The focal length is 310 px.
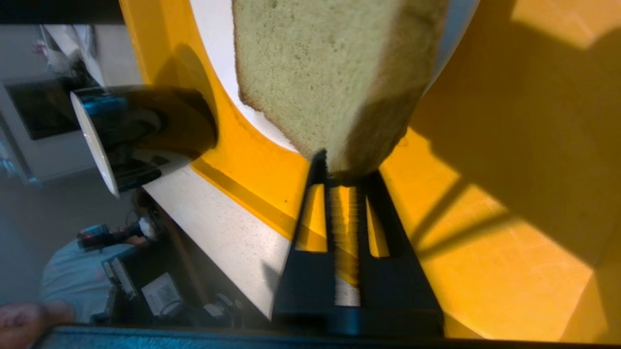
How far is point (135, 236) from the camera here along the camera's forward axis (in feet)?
3.769

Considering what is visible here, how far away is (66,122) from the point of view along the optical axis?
0.783m

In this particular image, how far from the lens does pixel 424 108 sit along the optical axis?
134 millimetres

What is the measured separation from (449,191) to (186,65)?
25.9 cm

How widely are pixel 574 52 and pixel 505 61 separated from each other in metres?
0.018

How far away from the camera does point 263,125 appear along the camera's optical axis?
18.9 centimetres

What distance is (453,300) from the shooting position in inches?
6.25

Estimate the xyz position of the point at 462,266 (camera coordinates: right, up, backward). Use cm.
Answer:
(7.0, -4.4, -14.8)

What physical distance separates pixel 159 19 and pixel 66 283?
5.328ft

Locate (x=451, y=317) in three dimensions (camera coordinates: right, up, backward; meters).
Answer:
(0.072, -0.074, -0.163)

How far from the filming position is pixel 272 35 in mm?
135

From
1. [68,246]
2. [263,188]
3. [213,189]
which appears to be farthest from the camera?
[68,246]

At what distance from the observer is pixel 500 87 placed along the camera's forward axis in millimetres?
110

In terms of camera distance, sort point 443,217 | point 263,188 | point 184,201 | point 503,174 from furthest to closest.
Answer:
1. point 184,201
2. point 263,188
3. point 443,217
4. point 503,174

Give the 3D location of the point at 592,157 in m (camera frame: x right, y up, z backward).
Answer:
(0.088, 0.005, -0.099)

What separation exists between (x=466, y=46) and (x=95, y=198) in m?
1.927

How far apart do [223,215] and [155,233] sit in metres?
0.768

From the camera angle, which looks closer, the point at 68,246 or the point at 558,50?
the point at 558,50

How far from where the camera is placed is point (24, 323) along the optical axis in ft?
3.995

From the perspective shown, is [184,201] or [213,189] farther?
[184,201]

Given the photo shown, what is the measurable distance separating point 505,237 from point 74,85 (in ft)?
3.107

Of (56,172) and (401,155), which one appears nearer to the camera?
(401,155)

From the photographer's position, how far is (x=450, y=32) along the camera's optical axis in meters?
0.097
